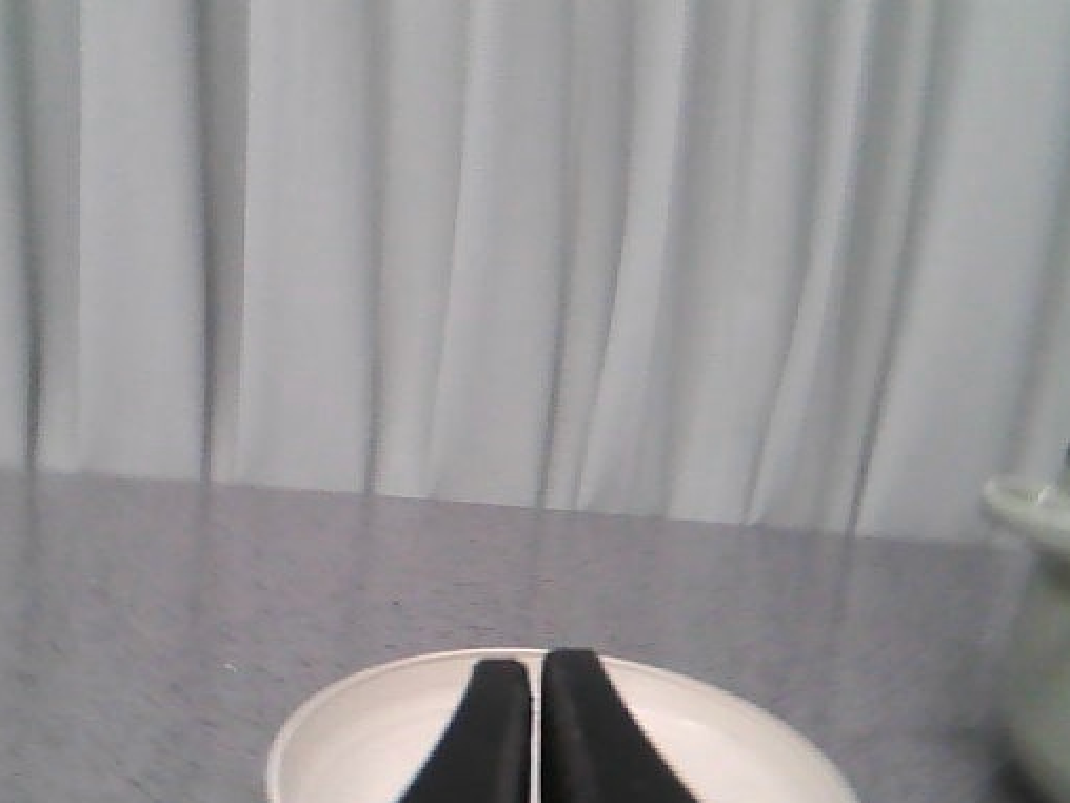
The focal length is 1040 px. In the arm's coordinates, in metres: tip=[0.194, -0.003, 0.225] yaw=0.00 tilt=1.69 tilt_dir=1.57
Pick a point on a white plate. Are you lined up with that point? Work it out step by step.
White plate: at (346, 757)
Going straight down, the gripper lands: below the picture
Offset right in the picture ≈ -0.057 m
Offset up in the picture ≈ 0.227 m
Picture right, in the arm's axes = (cos(yaw), sin(yaw)) = (cos(0.00), sin(0.00)) = (1.000, 0.000)
Picture up, in the arm's axes = (-sin(yaw), cos(yaw)) = (0.000, 1.000)
Move = offset right × picture right + offset up × picture up = -0.057 × (1.000, 0.000) + 0.227 × (0.000, 1.000) = (-0.057, 0.227) m
New position = tip + move = (0.194, -0.003) + (-0.057, 0.227) = (0.137, 0.224) m
Distance to move = √((-0.057)² + 0.227²) = 0.234 m
Lined up (within 0.02 m)? 0.234 ≥ 0.02, so no
